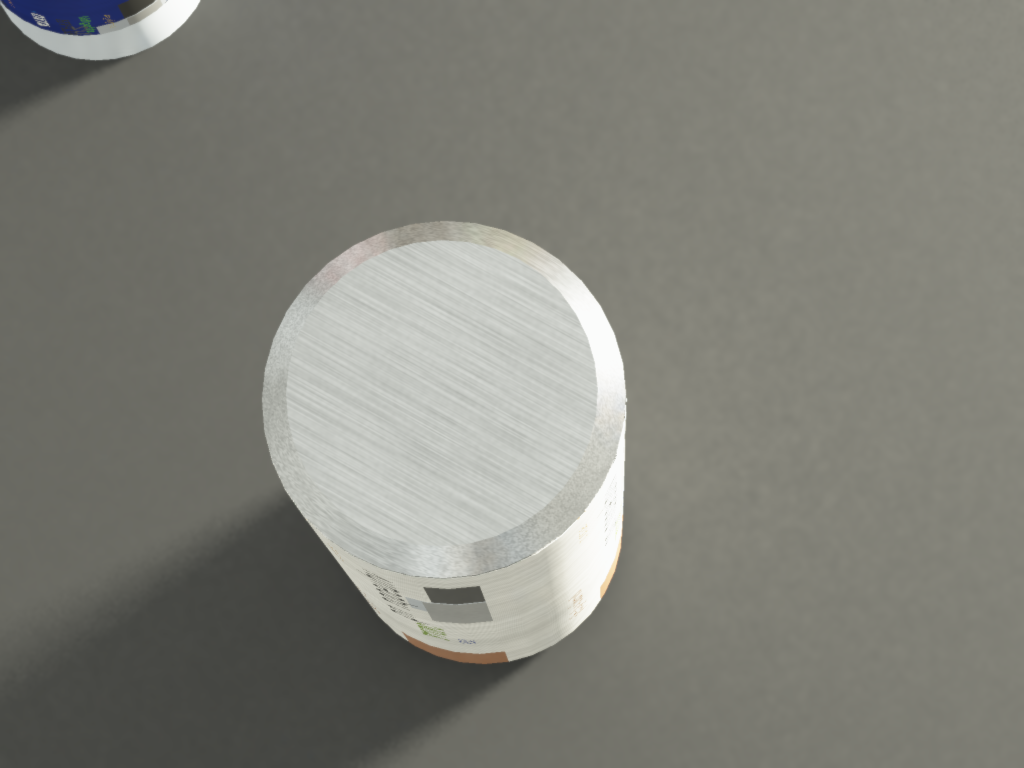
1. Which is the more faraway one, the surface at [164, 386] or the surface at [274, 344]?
the surface at [164, 386]
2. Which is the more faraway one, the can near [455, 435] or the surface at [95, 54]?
the surface at [95, 54]
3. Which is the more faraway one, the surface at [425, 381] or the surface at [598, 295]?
the surface at [598, 295]
